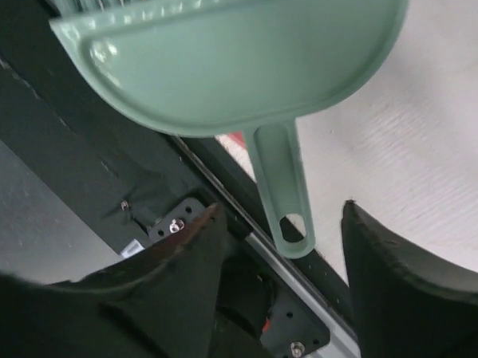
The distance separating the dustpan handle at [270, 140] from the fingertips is 31 millimeters.
